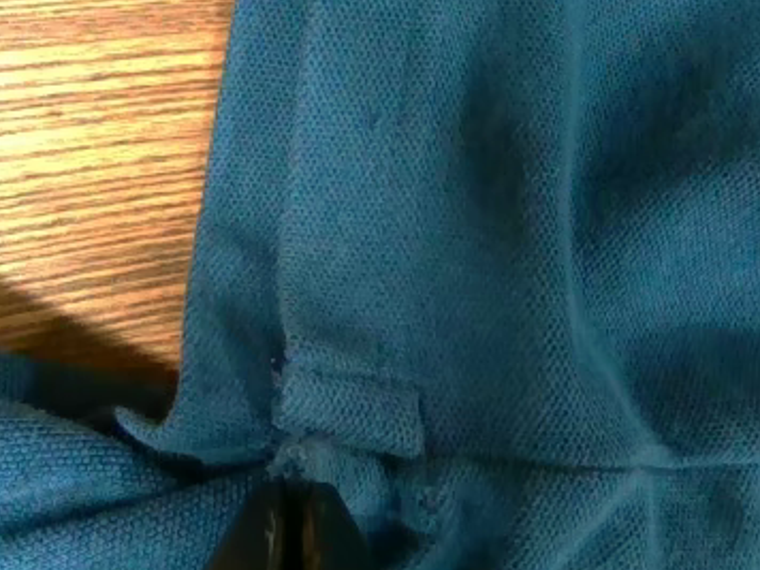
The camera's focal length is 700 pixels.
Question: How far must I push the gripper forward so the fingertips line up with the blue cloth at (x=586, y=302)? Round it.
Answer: Approximately 4 cm.

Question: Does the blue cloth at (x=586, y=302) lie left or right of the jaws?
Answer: Right, no doubt.

